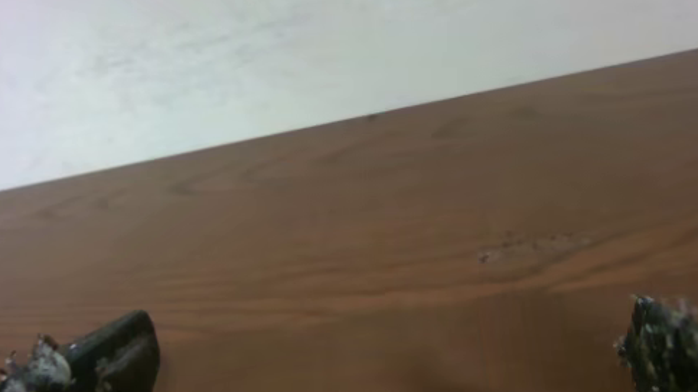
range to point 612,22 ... 20.7in
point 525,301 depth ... 11.8in
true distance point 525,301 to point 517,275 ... 0.9in
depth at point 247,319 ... 14.3in
